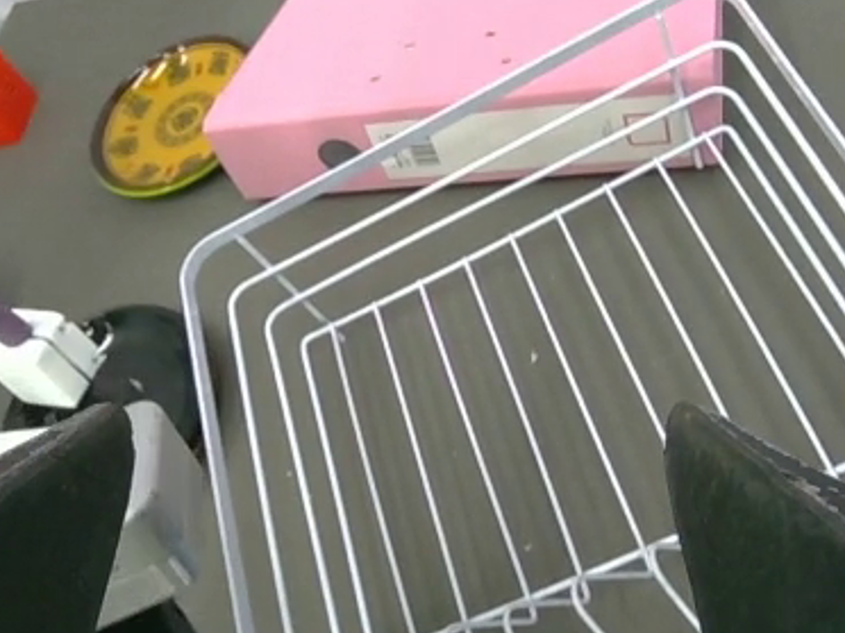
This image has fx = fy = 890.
How big is the gap between the gripper tips and the rack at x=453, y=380? Tell me briefly.
Looks like 35.7 cm.
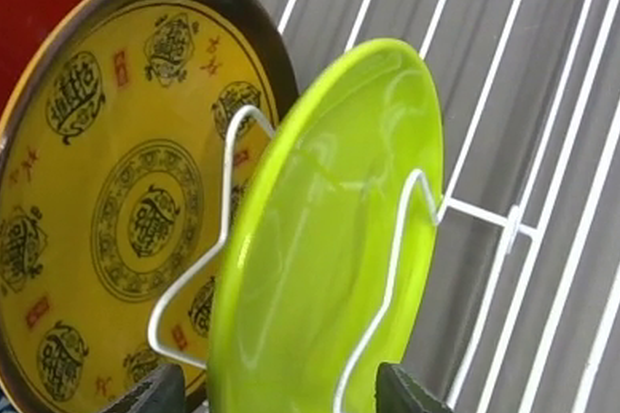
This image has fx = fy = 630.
How big is the gap between the gripper tips and the lime green plate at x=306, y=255? Tell me briefly.
Looks like 3.9 cm.
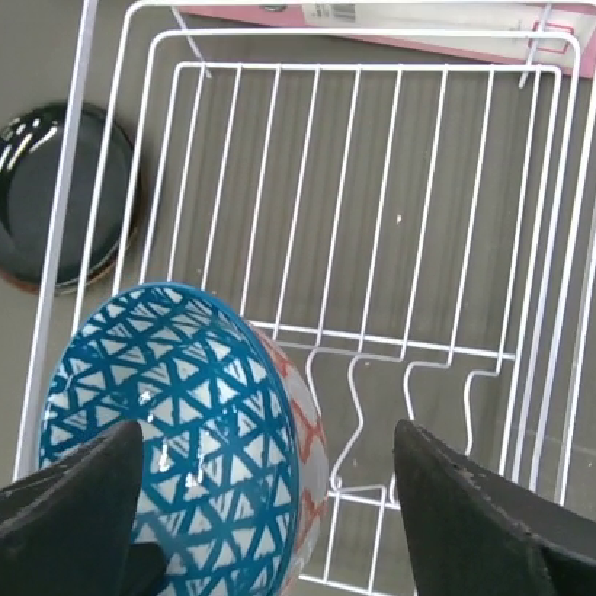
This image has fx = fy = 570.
How big is the gap between the gripper tips and the pink box at x=577, y=21? Tell me briefly.
Looks like 33.7 cm.
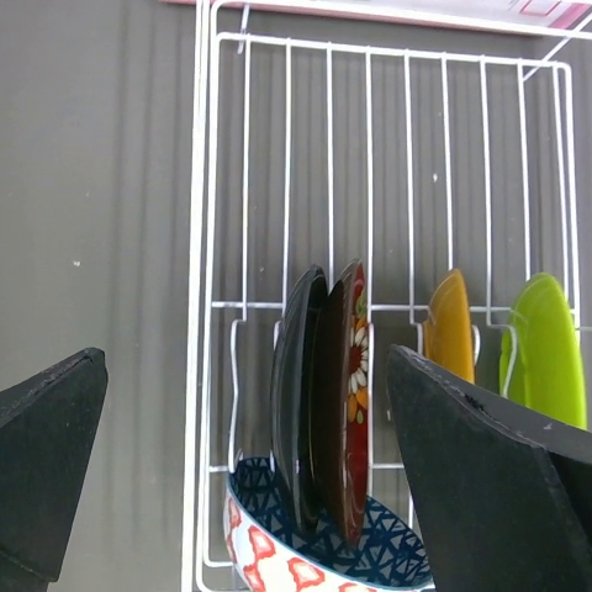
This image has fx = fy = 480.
How big is the gap between the gripper tips and the green plate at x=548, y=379? Tell me briefly.
Looks like 19.7 cm.
